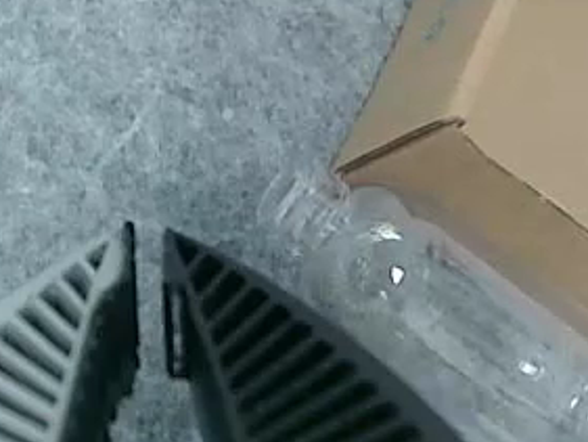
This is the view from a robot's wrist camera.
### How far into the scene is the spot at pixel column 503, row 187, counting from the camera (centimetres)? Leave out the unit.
20.7

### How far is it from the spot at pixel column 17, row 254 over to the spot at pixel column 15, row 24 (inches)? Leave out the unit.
2.2

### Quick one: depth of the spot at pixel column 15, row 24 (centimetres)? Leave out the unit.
21.8

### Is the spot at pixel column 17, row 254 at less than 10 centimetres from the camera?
No.

